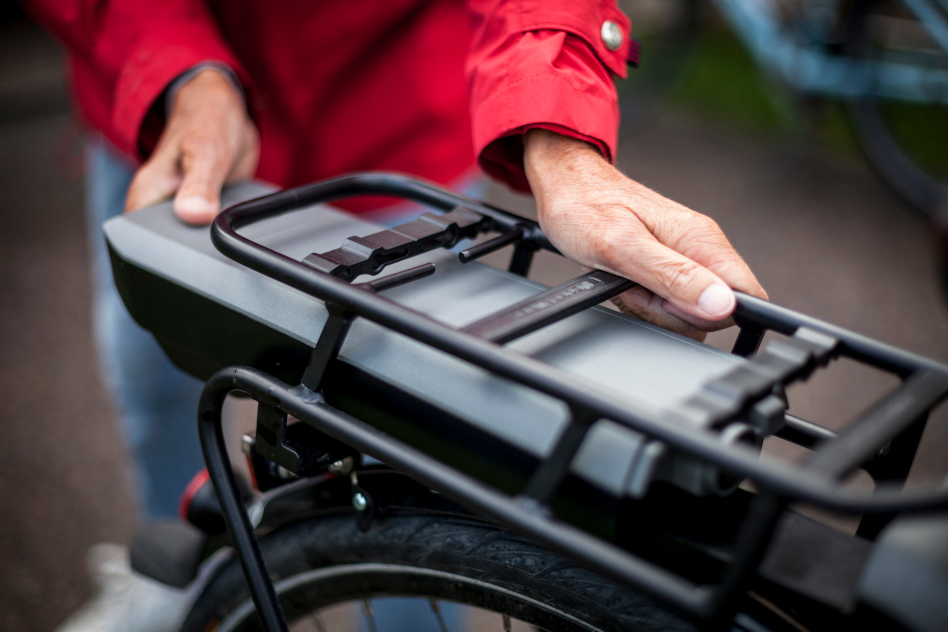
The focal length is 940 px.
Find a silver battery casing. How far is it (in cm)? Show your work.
Pixel: (416, 363)
Endpoints: (108, 240), (710, 472)
Size in the image = sqrt((710 - 108)^2 + (472 - 240)^2) = 645 px
Physical size: about 34.9 cm
Depth = focal length * physical size / size in the image = 940 * 34.9 / 645 = 50.9 cm
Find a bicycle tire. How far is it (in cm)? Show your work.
Pixel: (427, 573)
Endpoints: (226, 565), (689, 626)
Size in the image = sqrt((689 - 226)^2 + (626 - 565)^2) = 467 px
Physical size: about 28.4 cm
Depth = focal length * physical size / size in the image = 940 * 28.4 / 467 = 57.2 cm
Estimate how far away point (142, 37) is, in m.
0.75
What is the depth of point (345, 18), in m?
0.79
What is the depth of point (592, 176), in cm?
58.9
